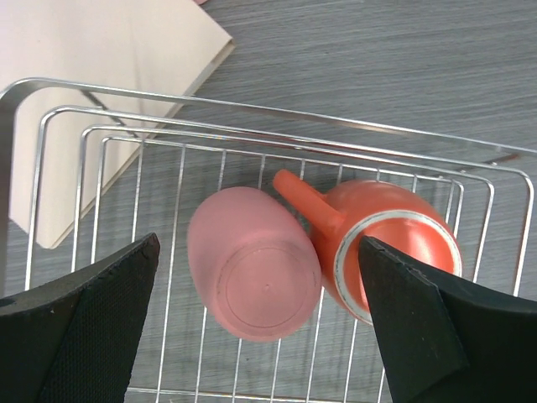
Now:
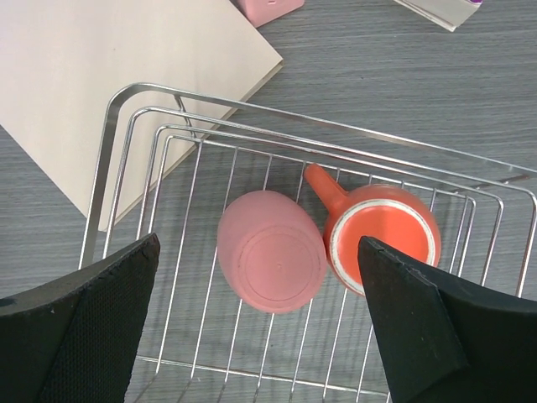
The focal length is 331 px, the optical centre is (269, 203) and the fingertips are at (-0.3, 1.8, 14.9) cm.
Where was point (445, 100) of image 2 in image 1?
[424, 71]
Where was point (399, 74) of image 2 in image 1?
[369, 45]
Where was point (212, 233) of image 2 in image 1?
[171, 242]
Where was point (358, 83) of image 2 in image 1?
[323, 59]
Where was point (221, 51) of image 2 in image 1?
[160, 35]
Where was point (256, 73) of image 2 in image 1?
[202, 58]
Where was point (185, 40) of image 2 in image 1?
[117, 25]
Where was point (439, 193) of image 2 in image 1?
[422, 179]
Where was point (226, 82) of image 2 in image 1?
[169, 71]
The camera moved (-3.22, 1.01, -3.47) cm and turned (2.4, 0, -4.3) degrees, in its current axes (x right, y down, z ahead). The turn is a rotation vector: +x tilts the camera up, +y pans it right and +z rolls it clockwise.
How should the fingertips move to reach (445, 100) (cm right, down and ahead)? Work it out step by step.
In image 1: (424, 71)
Lens distortion: small, but the point shifts too little to triangulate reliably
Depth ~ 31.6 cm
Right of the camera ~ 17.1 cm
Down from the camera ~ -10.0 cm
Offset = (right, down, depth) - fingertips = (17.1, -10.0, 31.6) - (-0.3, 1.8, 14.9) = (17.4, -11.8, 16.7) cm
Between the fingers? no
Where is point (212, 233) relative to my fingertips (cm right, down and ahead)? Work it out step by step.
In image 1: (171, 242)
Lens distortion: small
Corrected for the turn = (171, 242) rotated by (-2.4, 0, 4.3) degrees = (167, 249)
Shift in x = 167 - 212 = -45 px
Pixels from centre = 167 - 269 = -102 px
Depth = (focal length * move right - pixels from centre * move ahead) / shift = (331 * (-3.22) - (-102) * (-3.47)) / (-45) = (-1065.82 - 353.94) / (-45) = -1419.76 / (-45) = 31.6 cm
Right of the camera = (x - centre x) * depth / focal length = (212 - 269) * 31.6 / 331 = -5.4 cm
Down from the camera = (y - centre y) * depth / focal length = (233 - 203) * 31.6 / 331 = 2.9 cm
Offset = (right, down, depth) - fingertips = (-5.4, 2.9, 31.6) - (-0.3, 1.8, 14.9) = (-5.1, 1.1, 16.7) cm
Between the fingers? no
